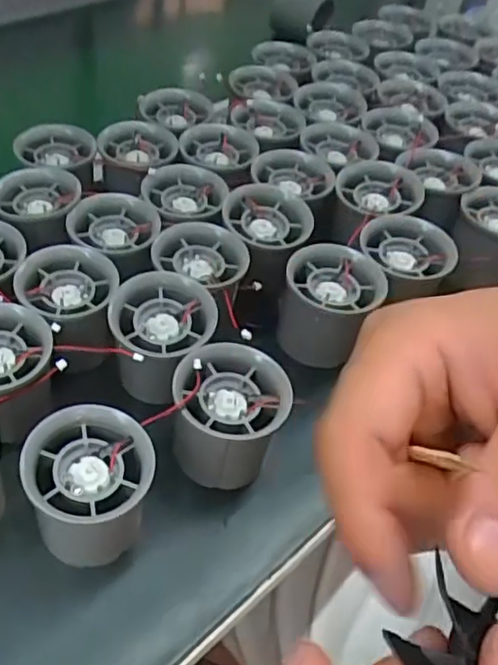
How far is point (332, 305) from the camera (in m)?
0.344
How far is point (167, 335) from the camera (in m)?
0.317
